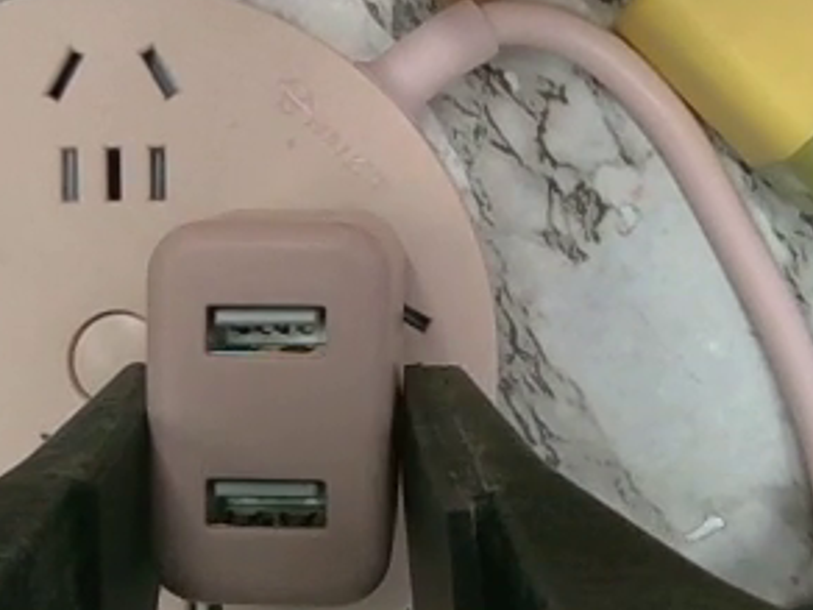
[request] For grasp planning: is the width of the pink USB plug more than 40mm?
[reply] no
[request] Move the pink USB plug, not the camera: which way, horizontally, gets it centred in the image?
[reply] right
